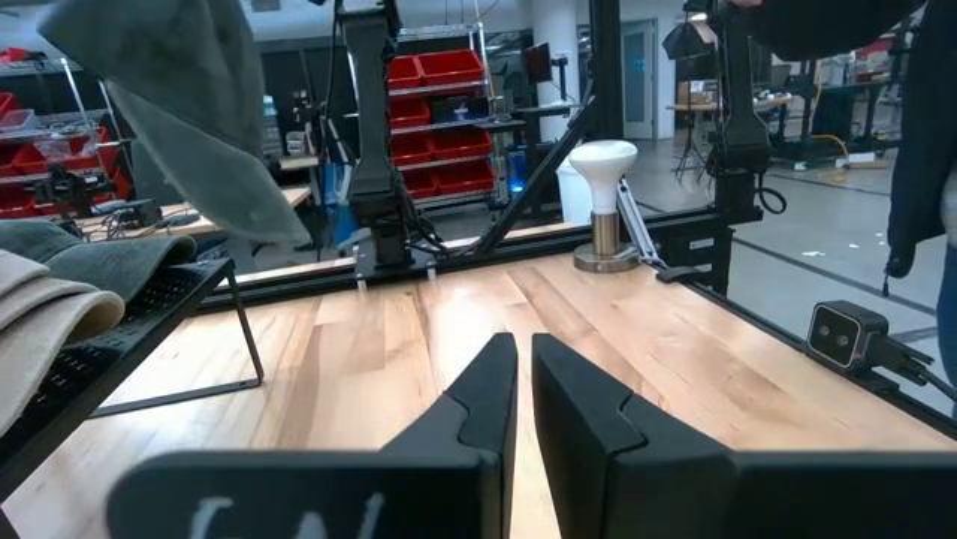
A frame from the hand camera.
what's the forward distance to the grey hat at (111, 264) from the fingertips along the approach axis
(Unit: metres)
0.231 m forward.
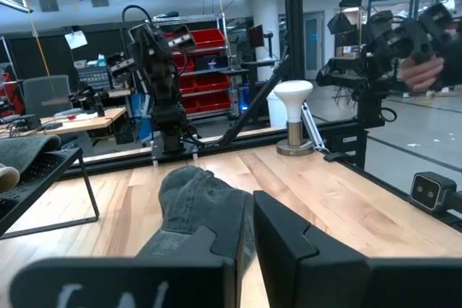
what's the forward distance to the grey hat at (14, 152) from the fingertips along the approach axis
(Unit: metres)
0.228 m forward.
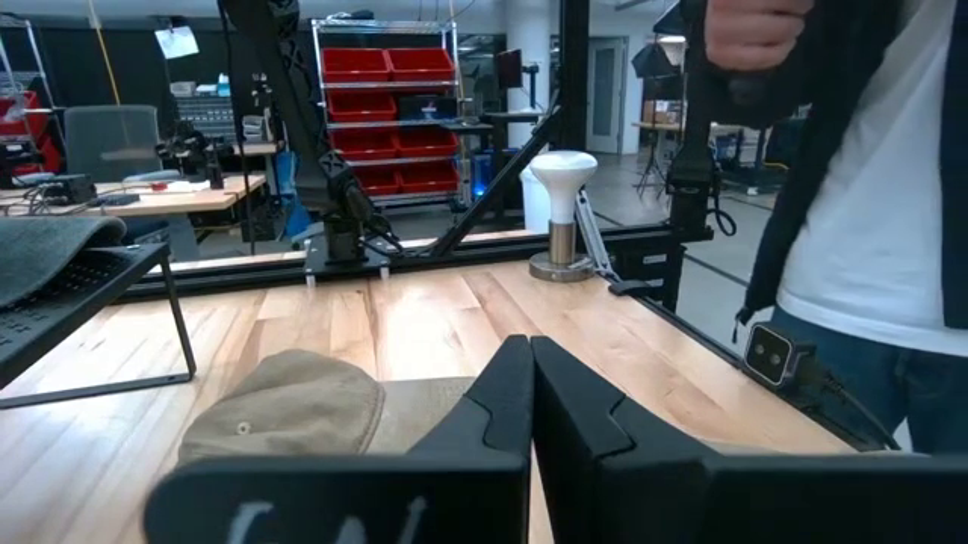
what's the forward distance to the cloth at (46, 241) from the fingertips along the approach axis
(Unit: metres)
0.238 m forward.
